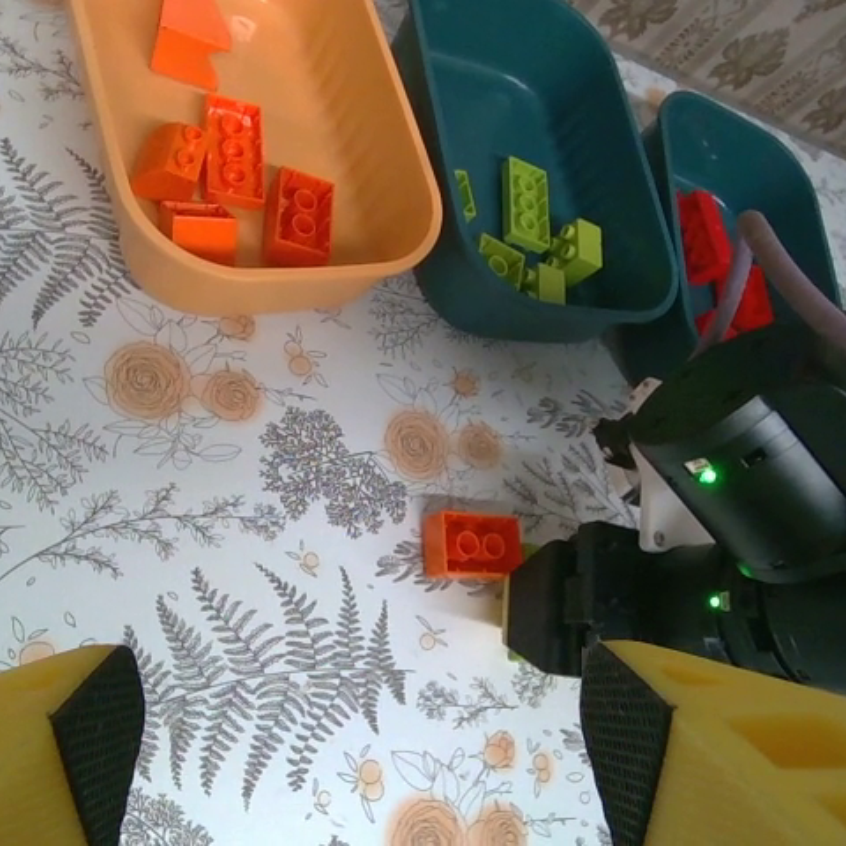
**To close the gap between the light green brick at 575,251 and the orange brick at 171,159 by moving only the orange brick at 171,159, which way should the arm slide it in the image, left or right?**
right

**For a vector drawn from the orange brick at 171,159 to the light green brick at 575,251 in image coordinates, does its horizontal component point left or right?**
right

